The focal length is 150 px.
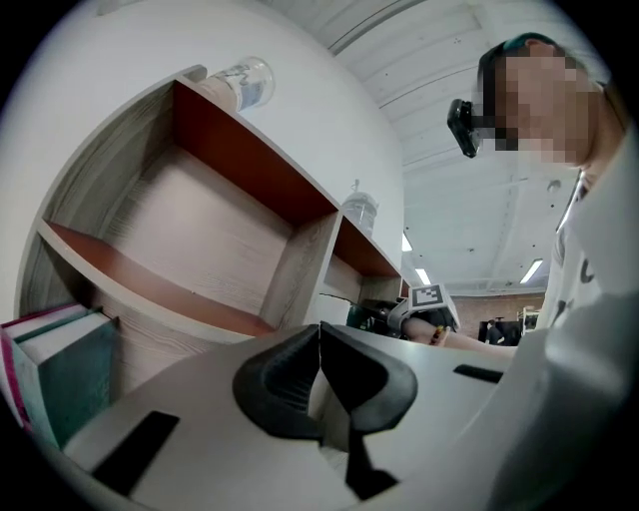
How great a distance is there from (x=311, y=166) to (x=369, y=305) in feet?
1.250

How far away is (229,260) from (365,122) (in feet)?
3.299

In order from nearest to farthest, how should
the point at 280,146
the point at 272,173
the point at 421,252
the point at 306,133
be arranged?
the point at 272,173 → the point at 280,146 → the point at 306,133 → the point at 421,252

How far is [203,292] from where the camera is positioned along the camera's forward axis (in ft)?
0.663

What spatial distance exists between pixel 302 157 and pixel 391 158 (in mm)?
895

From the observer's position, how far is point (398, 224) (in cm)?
80.4

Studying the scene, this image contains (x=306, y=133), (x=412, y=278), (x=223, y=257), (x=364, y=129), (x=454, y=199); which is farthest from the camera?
(x=412, y=278)

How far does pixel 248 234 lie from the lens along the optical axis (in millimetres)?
259

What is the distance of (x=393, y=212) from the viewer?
0.768 m

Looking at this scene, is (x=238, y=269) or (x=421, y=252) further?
(x=421, y=252)

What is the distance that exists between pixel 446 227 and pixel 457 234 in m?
0.315

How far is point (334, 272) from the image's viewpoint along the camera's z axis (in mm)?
406

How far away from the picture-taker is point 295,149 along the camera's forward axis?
1.134 feet

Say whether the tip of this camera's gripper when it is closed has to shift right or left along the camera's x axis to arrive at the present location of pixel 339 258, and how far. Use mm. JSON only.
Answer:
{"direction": "right", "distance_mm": 52}

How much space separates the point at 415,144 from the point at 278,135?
5.588 ft

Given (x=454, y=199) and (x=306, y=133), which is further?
(x=454, y=199)

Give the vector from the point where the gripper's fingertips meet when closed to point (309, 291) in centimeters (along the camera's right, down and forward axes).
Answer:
(-2.1, -0.3, 8.5)

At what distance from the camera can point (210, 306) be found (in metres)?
0.167

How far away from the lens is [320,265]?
0.666 ft

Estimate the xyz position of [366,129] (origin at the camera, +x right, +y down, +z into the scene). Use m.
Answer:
(0.272, -0.703, 0.684)

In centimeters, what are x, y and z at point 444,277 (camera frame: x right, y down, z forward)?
(382.9, 73.1, 376.6)

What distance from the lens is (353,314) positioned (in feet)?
0.985

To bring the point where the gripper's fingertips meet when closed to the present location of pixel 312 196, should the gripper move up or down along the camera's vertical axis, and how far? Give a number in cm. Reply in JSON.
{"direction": "up", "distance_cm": 14.2}

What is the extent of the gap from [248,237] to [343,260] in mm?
270

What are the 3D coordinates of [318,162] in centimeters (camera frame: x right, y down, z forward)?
(-0.2, -26.6, 39.7)

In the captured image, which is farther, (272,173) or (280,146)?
(280,146)

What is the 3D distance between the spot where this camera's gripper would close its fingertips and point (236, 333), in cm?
9.3
